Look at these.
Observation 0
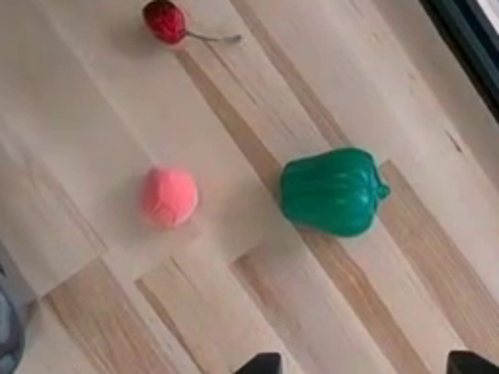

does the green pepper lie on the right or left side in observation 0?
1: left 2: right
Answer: 2: right
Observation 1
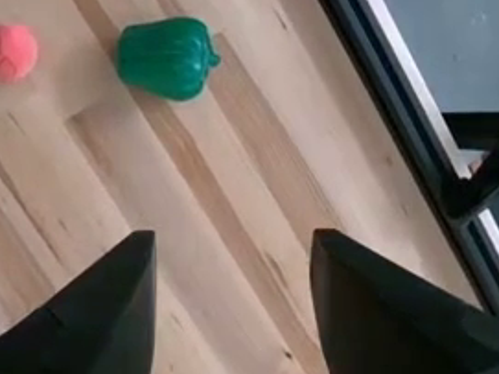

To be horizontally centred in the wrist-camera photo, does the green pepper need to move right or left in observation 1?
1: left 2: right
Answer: 2: right
